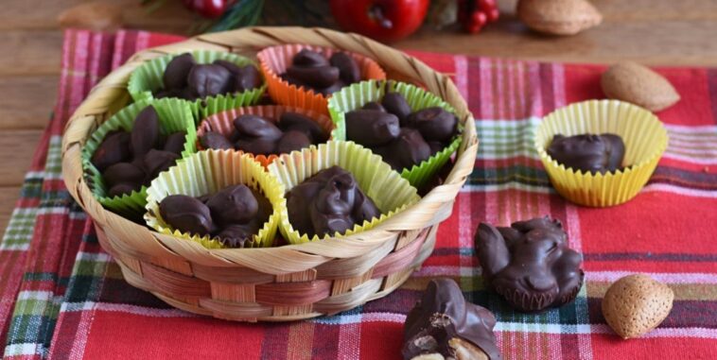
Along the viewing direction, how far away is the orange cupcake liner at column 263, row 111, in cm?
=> about 59.2 cm
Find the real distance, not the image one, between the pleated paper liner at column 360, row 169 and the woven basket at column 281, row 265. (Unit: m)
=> about 0.071 m
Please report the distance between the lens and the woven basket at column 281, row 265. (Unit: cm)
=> about 50.2 cm
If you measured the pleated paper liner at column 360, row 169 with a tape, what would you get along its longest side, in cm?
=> about 5.9 cm
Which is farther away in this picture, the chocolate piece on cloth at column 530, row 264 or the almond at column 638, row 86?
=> the almond
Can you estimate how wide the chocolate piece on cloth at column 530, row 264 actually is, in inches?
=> about 1.8 in
